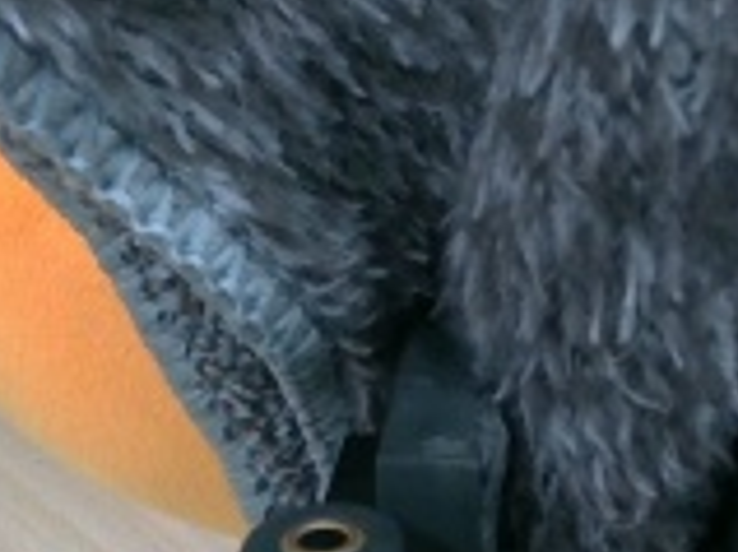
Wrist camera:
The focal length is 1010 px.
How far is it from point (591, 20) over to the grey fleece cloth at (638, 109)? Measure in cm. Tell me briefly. The Euclidean distance from point (591, 20) to the grey fleece cloth at (638, 109) measures 0.7 centimetres.
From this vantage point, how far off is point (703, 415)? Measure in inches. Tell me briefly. The estimated depth of point (703, 415) from the camera is 3.0 inches.
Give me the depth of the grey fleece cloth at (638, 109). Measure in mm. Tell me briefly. Measured from the camera, the grey fleece cloth at (638, 109) is 74 millimetres away.
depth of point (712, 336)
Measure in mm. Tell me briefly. The z-distance from the camera to point (712, 336) is 76 millimetres.
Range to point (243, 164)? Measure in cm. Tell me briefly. Measured from the camera, point (243, 164) is 9.1 centimetres away.
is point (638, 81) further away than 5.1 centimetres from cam Yes.
